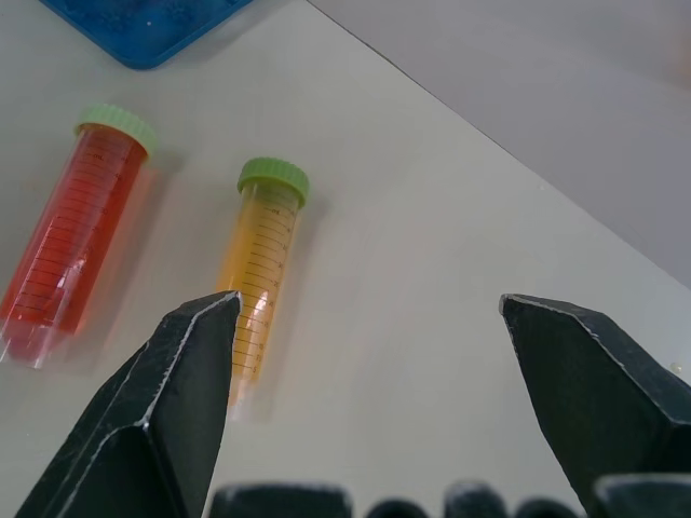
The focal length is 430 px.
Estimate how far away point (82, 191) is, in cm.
19.6
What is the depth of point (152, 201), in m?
0.227
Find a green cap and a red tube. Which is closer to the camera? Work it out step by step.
Green cap: pixel (272, 169), depth ≈ 21.1 cm
Red tube: pixel (41, 308), depth ≈ 18.0 cm
Compare the depths: 18.0 < 21.1
Closer to the camera: red tube
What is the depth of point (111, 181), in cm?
20.3
